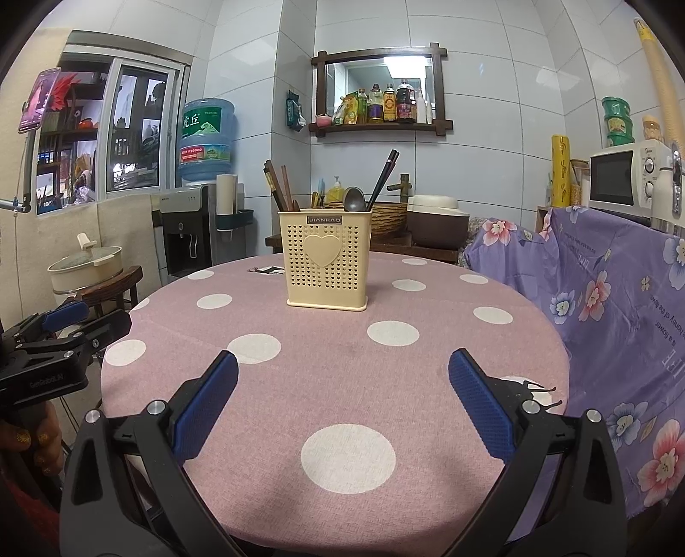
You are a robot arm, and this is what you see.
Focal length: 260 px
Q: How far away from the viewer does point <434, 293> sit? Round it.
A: 19 in
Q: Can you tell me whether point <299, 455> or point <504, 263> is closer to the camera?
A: point <299, 455>
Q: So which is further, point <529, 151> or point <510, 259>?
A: point <529, 151>
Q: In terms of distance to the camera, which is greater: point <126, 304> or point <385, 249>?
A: point <385, 249>
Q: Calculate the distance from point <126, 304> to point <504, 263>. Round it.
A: 48 in
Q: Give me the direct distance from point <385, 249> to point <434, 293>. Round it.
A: 19 in
